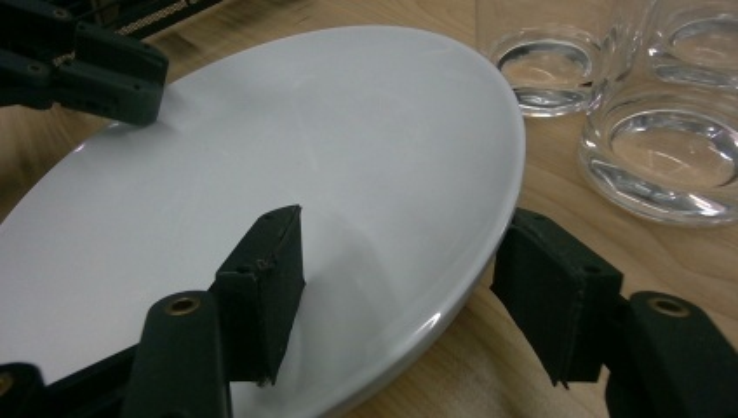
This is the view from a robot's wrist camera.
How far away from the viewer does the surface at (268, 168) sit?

0.173 meters

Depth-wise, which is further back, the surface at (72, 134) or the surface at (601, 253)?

the surface at (72, 134)

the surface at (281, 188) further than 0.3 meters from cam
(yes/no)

no

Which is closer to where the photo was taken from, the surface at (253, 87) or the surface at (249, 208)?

the surface at (249, 208)

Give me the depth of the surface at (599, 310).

0.066 meters

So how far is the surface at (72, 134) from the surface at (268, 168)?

0.170 meters

